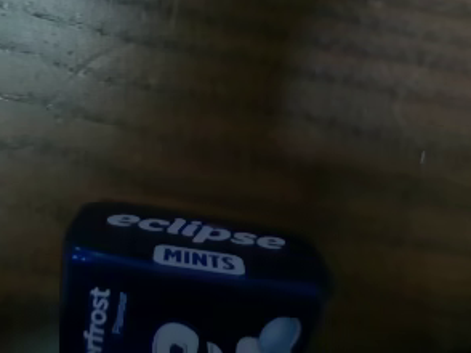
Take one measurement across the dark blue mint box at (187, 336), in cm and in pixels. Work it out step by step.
Physical size ≈ 3.6 cm
Edges: (61, 336), (308, 336)
Size in the image = 308 - 61 = 247 px
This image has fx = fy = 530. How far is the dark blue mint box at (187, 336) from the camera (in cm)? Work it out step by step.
Depth = focal length · physical size / size in the image = 530 · 3.6 / 247 = 7.7 cm
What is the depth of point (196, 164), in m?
0.092
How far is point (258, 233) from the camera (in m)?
0.091
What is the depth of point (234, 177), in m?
0.093
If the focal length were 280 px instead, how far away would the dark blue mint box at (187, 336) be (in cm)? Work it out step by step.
Depth = focal length · physical size / size in the image = 280 · 3.6 / 247 = 4.1 cm
